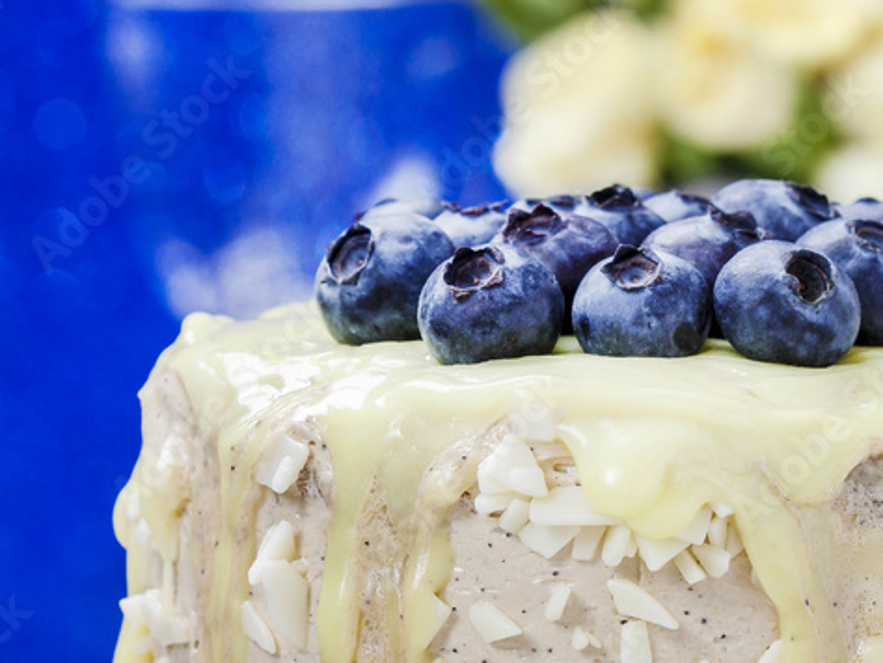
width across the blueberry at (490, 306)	17 millimeters
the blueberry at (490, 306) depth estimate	361 millimeters
